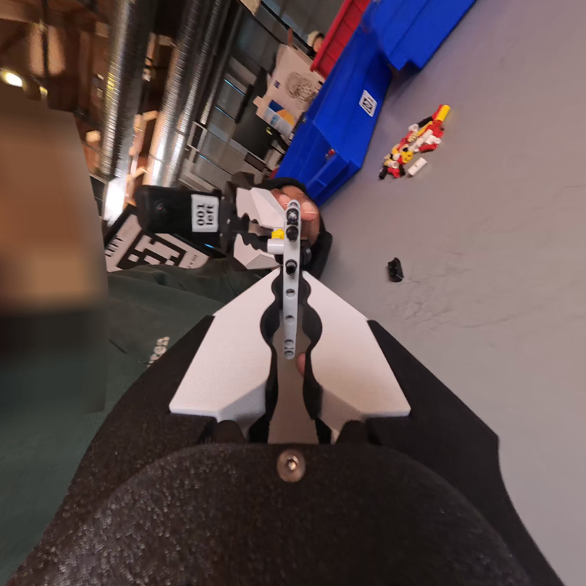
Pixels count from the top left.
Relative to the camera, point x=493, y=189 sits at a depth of 166 millimetres.
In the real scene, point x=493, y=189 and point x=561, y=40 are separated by 121 millimetres, point to point.
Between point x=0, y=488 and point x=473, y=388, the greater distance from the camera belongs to point x=0, y=488.
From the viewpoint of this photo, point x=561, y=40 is 173 millimetres away.
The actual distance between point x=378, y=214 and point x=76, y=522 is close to 306 millimetres.
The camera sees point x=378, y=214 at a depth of 283 millimetres.
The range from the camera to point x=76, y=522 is 45 millimetres.
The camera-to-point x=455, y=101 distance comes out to 253 millimetres.
